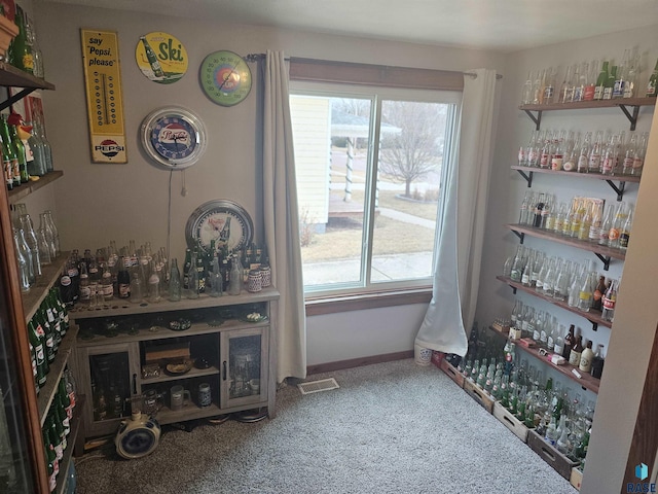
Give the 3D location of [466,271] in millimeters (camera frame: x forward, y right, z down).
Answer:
(3482, 1060, 187)

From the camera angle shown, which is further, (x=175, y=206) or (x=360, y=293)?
(x=360, y=293)

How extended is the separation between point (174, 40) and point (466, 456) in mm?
2853

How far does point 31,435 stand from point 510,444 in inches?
95.9

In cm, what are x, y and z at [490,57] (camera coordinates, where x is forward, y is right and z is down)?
(323, 116, -136)

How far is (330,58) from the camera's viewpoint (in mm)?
2859

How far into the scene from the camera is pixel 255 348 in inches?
106

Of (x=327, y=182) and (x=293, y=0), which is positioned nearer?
(x=293, y=0)

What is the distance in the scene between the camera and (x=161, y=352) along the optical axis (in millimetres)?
2600

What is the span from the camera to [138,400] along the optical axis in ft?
8.21

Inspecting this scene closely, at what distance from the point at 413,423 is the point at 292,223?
57.5 inches

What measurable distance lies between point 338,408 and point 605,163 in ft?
7.00

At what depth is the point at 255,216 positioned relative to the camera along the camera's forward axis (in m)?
2.93

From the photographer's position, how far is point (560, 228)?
112 inches

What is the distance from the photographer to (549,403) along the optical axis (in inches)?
110

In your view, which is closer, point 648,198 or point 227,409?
point 648,198

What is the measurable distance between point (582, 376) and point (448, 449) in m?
0.88

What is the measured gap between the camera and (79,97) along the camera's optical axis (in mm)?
2457

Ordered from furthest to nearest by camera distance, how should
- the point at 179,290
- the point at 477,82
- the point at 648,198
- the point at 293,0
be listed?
the point at 477,82
the point at 179,290
the point at 293,0
the point at 648,198

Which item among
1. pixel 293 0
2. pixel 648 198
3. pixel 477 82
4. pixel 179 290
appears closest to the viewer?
pixel 648 198

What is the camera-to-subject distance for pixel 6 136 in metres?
1.58

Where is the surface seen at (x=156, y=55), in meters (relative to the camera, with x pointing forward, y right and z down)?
(2.52, -0.96, -1.07)

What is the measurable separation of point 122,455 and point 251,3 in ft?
7.85
